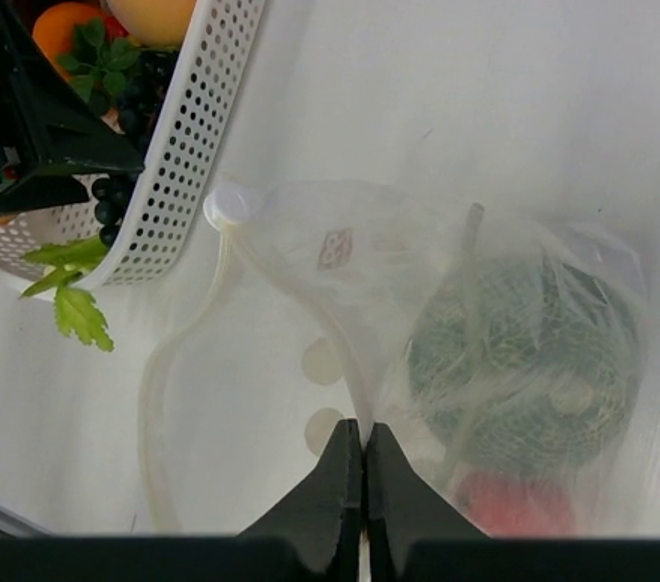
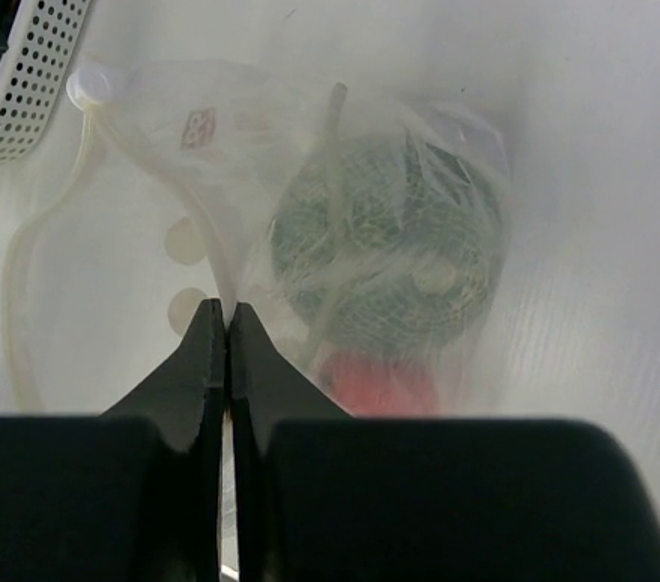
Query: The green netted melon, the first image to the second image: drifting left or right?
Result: Left
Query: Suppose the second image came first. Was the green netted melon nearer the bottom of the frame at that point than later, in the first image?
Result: No
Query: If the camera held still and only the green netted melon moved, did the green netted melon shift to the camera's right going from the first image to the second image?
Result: No
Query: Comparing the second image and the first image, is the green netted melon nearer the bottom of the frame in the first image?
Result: Yes
